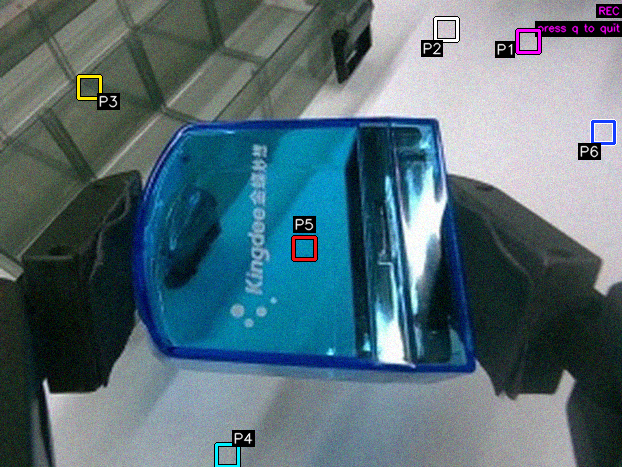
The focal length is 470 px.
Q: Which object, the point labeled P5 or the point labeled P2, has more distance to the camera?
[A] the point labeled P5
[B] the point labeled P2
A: B
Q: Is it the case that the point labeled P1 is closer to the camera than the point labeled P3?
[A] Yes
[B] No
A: B
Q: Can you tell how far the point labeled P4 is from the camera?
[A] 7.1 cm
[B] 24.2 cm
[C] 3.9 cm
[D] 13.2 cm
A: D
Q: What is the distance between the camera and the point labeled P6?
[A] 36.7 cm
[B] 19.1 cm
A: B
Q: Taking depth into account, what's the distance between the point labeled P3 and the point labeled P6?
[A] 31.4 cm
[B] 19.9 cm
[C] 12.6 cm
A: B
